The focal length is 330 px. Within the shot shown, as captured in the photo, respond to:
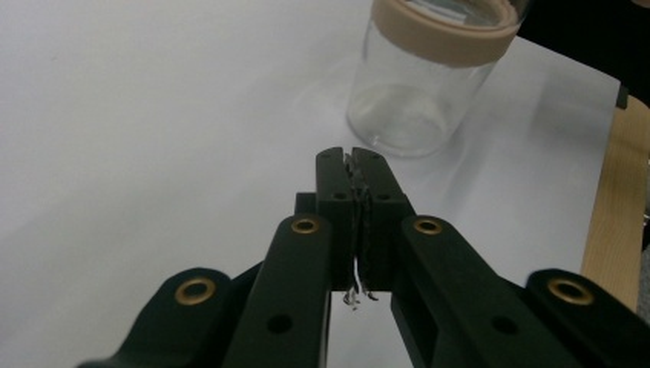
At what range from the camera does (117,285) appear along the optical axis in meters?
0.157

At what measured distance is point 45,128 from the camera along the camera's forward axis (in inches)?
8.10

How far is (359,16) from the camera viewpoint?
0.347m

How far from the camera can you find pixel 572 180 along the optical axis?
0.247 m

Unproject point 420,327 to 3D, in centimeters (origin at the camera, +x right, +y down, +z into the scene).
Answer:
(2.0, 2.9, 6.8)

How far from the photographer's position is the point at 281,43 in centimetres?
29.7

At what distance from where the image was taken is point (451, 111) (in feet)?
0.649

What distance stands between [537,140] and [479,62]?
0.143 m

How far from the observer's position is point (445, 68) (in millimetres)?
169

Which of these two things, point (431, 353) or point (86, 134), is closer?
point (431, 353)

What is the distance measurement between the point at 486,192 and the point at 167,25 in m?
0.295

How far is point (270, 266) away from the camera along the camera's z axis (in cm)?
6.4

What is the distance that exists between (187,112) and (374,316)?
0.588 feet

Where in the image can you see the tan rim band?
(445, 31)

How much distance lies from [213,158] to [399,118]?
118mm

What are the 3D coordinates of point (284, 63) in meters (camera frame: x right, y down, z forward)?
(-0.034, -0.102, 0.280)

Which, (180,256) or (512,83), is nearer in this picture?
(180,256)

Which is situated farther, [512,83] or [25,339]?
[512,83]
